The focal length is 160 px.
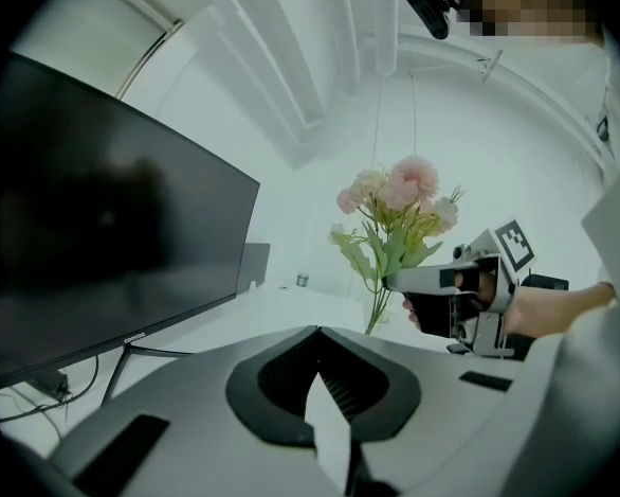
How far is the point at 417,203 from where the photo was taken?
16.6 centimetres

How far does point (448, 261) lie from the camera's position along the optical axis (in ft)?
2.771

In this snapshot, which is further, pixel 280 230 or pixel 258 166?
pixel 280 230

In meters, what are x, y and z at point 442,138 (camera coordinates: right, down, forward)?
(1.002, -0.854, 0.848)

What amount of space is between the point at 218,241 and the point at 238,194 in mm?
124

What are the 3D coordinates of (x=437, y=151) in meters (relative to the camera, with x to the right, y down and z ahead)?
(0.929, -0.728, 0.868)

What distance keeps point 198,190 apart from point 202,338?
0.389m

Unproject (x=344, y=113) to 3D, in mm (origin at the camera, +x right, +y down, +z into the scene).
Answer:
(266, -1096, 1055)

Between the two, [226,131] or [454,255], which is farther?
[226,131]

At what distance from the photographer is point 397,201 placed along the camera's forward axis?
0.540 ft

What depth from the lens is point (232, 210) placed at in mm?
367

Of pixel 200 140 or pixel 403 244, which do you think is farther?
pixel 200 140

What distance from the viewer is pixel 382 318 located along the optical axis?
973 mm

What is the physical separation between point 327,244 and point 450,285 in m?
0.974

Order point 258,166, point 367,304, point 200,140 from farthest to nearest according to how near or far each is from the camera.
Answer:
point 367,304
point 258,166
point 200,140

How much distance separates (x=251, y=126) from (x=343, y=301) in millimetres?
1025

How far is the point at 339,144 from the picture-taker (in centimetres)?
106.8

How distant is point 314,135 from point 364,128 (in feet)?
1.273

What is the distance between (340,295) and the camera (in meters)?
1.063

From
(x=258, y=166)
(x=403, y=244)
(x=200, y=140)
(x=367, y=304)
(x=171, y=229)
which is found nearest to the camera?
(x=403, y=244)

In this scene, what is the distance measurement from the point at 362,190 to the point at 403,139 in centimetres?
122.3

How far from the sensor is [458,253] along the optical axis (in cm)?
16.9

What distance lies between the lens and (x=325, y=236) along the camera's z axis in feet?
3.605
